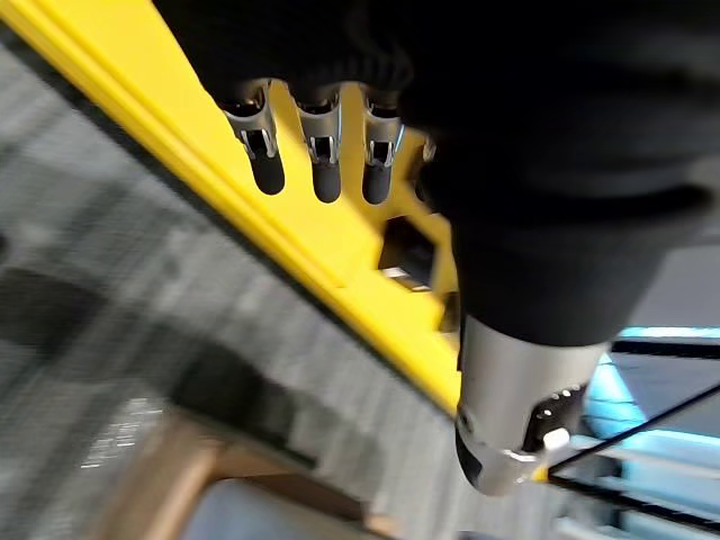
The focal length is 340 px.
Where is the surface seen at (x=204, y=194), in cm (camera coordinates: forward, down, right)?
(37.0, -9.2, -17.9)

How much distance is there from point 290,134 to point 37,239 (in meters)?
0.311

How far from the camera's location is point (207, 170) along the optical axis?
0.342m

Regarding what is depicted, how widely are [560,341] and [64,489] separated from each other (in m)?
0.532

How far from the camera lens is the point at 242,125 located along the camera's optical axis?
0.134 m

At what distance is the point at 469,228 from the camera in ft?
0.240

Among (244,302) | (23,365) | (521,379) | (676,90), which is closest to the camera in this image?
(676,90)

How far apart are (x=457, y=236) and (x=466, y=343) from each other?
0.044 metres

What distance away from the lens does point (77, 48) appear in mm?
280

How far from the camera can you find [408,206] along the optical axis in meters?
0.533

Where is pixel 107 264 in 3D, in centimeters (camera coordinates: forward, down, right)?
(42.9, -1.7, -33.0)

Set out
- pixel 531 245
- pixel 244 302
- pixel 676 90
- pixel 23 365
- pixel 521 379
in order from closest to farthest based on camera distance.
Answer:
pixel 676 90 < pixel 531 245 < pixel 521 379 < pixel 23 365 < pixel 244 302

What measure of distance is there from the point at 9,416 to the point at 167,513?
201 millimetres

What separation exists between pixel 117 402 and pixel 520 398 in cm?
48.4

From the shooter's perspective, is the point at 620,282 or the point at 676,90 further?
the point at 620,282

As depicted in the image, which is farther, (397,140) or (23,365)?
(23,365)

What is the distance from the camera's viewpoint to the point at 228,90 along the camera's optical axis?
0.344 ft

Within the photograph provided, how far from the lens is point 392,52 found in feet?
0.226

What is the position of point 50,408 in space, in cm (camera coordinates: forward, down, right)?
(37.6, 14.5, -35.6)

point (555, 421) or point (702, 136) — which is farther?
point (555, 421)

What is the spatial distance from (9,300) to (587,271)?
1.719ft

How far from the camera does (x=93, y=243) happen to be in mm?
422

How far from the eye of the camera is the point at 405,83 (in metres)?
0.068
